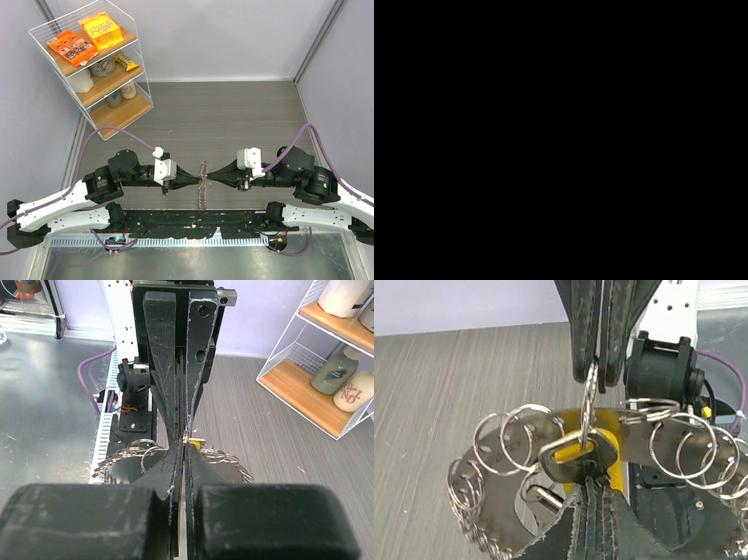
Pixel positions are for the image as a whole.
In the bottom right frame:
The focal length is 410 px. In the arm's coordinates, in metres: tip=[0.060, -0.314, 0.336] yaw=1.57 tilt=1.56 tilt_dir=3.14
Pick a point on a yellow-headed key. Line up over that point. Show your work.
Yellow-headed key: pixel (577, 452)
Where the gripper would land: (597, 496)
Gap right in the picture ≈ -0.004 m
Gap up in the picture ≈ 0.006 m
Picture right, in the arm's axes = (cos(yaw), sin(yaw)) = (cos(1.57), sin(1.57)) = (0.001, 1.000)
Picture up, in the arm's axes = (-sin(yaw), cos(yaw)) = (-1.000, 0.001)
Move = gap right · picture right + gap up · picture up = -0.004 · (0.001, 1.000) + 0.006 · (-1.000, 0.001) = (-0.006, -0.004) m
Target = tip + move = (0.060, -0.314) + (-0.006, -0.004) = (0.054, -0.318) m
Distance to move = √((-0.006)² + (-0.004)²) = 0.007 m
Lined up already (within 0.02 m)? 0.007 < 0.02, so yes
